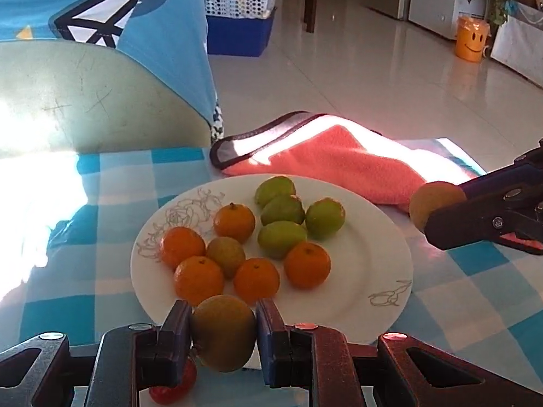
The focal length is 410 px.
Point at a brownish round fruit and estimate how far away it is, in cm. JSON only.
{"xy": [224, 332], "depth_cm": 13.6}
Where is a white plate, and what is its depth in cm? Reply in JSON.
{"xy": [369, 266], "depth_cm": 28.2}
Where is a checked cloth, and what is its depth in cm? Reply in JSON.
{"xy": [63, 271], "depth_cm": 29.7}
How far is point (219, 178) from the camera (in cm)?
40.4
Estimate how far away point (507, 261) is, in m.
0.293
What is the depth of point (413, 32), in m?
2.459
